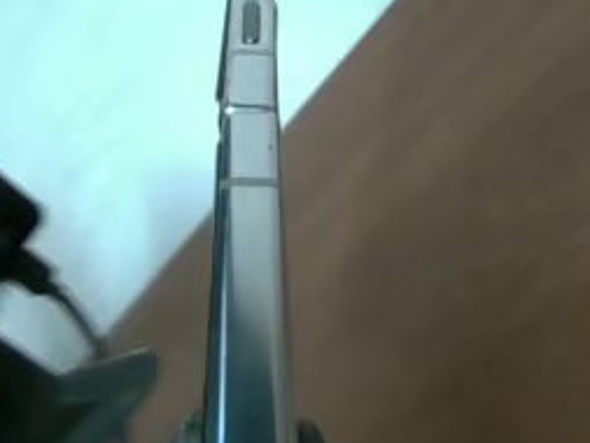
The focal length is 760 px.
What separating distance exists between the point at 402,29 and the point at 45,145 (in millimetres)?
275

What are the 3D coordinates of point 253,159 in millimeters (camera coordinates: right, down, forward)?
(-6, -9, 107)

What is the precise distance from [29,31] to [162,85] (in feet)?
0.32

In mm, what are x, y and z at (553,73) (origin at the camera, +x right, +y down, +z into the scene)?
(128, -74, 379)

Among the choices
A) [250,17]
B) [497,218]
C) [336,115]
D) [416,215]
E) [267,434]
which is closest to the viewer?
[267,434]

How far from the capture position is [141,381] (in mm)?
241

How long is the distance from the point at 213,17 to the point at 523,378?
303mm

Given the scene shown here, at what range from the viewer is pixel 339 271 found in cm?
46.9

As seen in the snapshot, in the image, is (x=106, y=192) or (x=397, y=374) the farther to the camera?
(x=106, y=192)

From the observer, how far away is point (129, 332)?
2.262ft

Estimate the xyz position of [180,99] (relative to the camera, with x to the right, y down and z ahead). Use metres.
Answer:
(-0.084, -0.090, 0.547)

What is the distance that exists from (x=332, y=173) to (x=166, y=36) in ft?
0.48

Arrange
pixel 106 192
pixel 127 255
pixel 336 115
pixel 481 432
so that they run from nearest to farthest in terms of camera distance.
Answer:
pixel 481 432
pixel 336 115
pixel 106 192
pixel 127 255

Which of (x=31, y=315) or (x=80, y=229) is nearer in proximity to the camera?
(x=80, y=229)

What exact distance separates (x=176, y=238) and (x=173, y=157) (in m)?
0.10

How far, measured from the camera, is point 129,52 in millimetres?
510

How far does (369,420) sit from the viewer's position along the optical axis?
407 millimetres

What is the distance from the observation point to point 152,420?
0.60 metres

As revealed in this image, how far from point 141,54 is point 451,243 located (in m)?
0.25

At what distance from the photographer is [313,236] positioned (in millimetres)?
500

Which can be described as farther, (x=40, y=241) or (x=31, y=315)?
(x=31, y=315)

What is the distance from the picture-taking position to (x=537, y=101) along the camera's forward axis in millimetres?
381

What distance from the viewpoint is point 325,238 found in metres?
0.49
